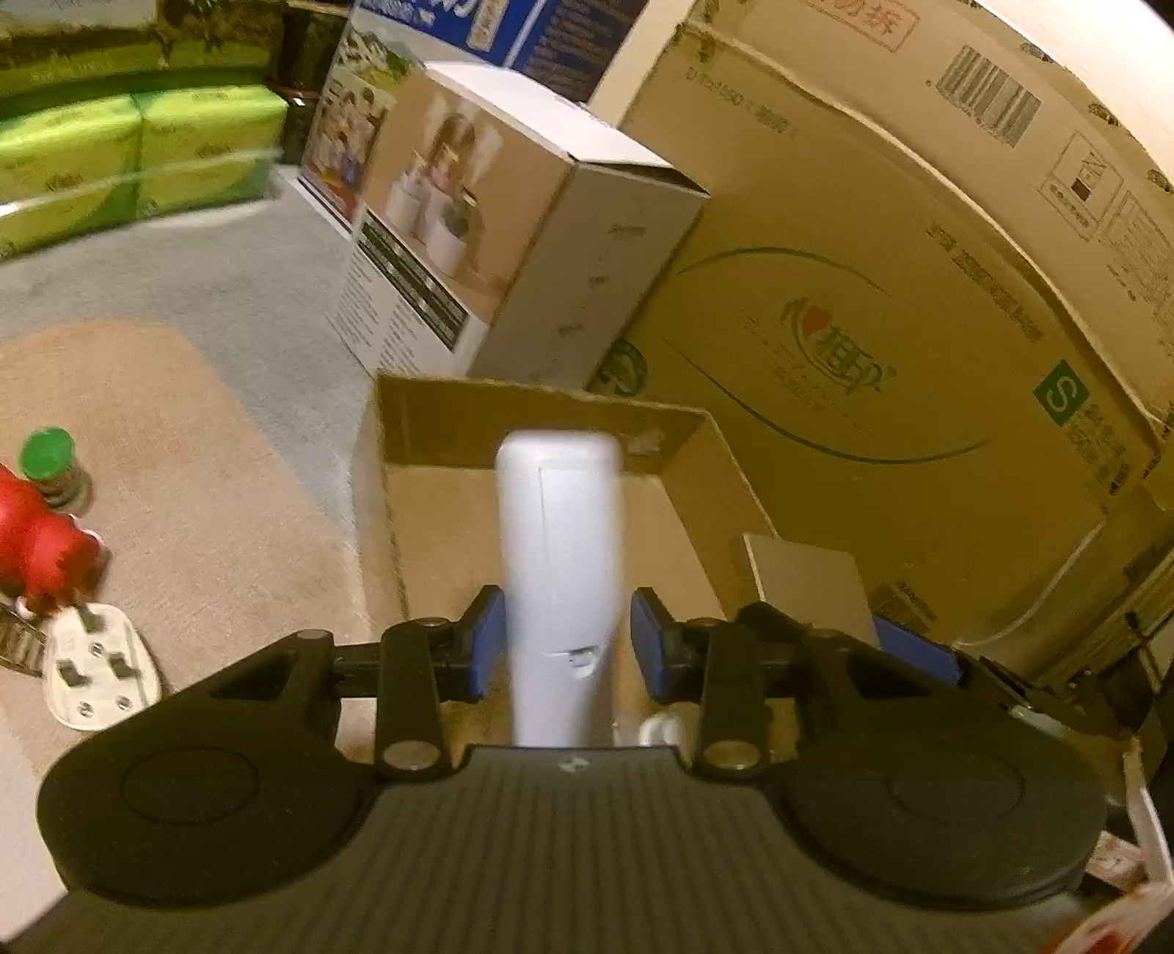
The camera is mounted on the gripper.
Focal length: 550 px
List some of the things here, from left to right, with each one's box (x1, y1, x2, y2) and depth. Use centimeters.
1. green tissue pack: [135, 86, 287, 216], 30.0 cm
2. large cardboard box: [302, 0, 646, 222], 27.9 cm
3. large cardboard box: [333, 63, 705, 387], 22.1 cm
4. open cardboard box: [352, 375, 776, 759], 28.0 cm
5. blue box: [355, 0, 646, 102], 28.0 cm
6. large cardboard box: [597, 4, 1169, 670], 26.7 cm

